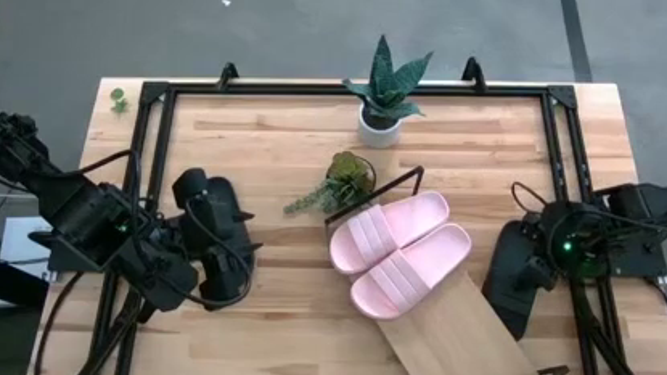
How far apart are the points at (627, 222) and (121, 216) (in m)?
0.737
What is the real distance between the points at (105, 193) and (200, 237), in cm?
12.2
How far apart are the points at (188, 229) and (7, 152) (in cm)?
23.5
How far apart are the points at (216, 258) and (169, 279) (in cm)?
12.1
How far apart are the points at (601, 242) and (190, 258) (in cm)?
69.6
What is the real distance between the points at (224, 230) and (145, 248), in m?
0.093
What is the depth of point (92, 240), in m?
0.557
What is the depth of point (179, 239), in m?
0.640
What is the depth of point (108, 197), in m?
0.564
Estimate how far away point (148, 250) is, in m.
0.568
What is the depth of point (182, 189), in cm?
70.0
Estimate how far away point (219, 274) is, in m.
0.655
